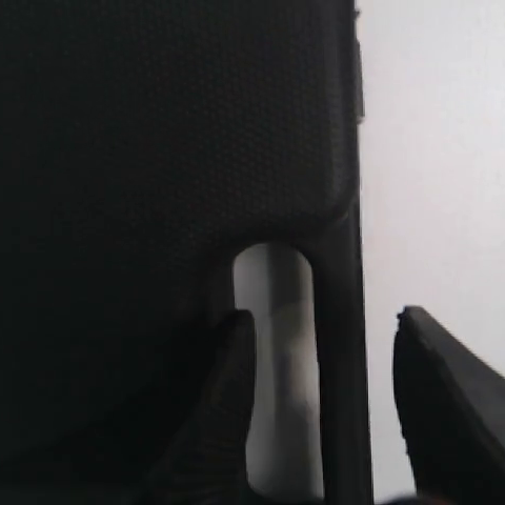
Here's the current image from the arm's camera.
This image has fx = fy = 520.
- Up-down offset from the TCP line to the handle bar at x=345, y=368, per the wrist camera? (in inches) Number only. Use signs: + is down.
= 0.2
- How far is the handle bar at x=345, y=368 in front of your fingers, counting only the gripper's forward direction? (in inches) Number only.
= 0.2
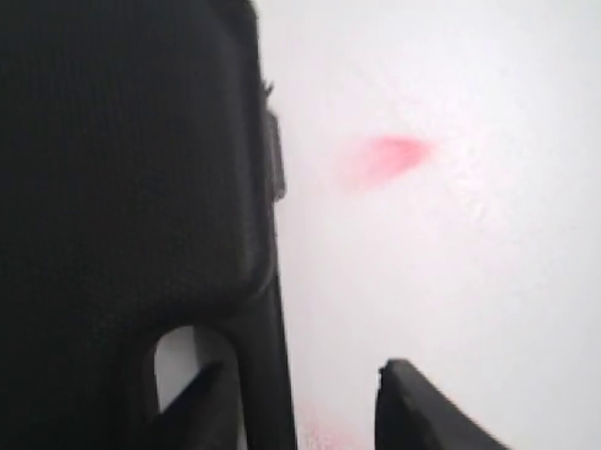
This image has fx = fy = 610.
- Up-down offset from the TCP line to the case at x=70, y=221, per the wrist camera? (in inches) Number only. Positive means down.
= -1.4
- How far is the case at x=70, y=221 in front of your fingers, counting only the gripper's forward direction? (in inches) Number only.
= 1.1
